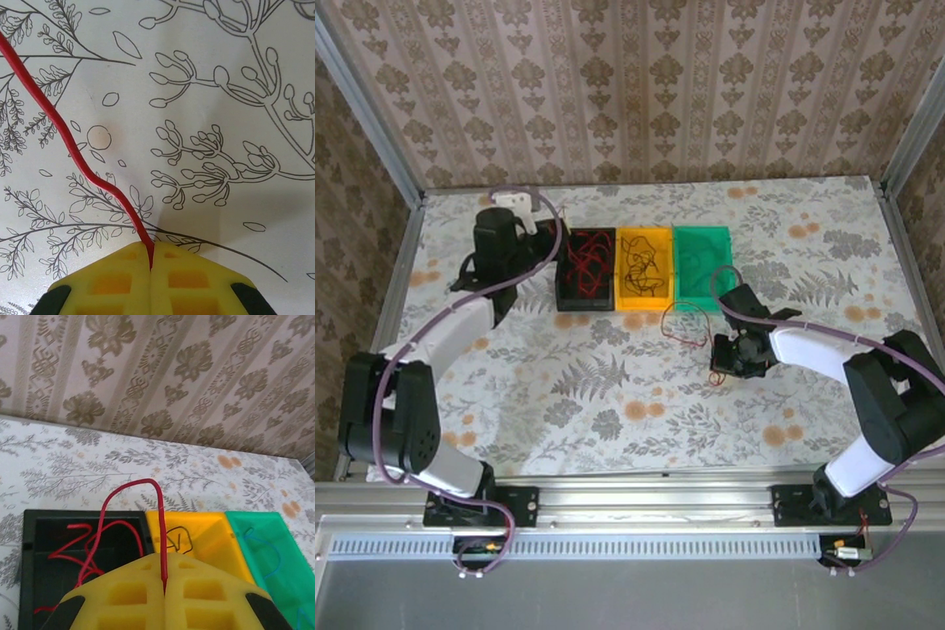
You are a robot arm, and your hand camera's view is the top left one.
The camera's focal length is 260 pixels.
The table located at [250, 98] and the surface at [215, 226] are 0.042 metres apart.
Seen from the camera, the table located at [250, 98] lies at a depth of 0.073 metres.
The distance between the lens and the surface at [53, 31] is 0.081 metres.
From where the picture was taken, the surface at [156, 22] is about 0.073 metres away.
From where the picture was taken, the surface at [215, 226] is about 0.086 metres away.
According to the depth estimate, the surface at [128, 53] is 0.078 metres from the camera.
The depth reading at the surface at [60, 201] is 0.098 metres.
